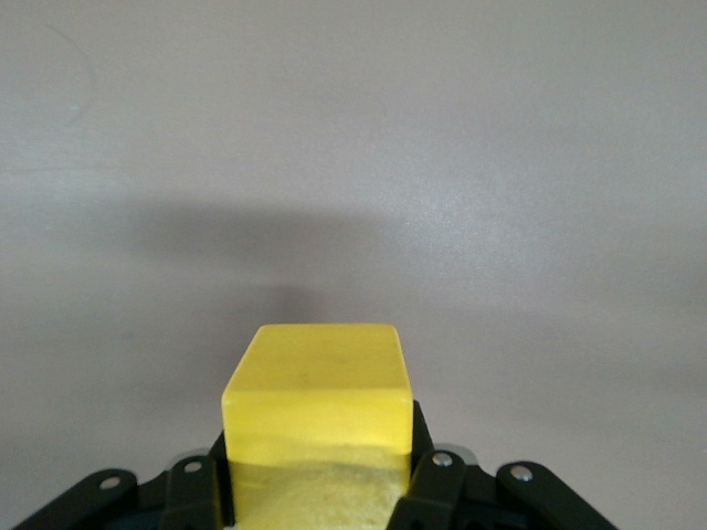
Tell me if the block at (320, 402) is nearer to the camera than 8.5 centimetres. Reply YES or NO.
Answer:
NO
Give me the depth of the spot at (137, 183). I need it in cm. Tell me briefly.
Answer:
25.7 centimetres from the camera.
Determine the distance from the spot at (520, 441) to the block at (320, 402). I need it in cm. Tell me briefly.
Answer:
Approximately 21.3 centimetres.
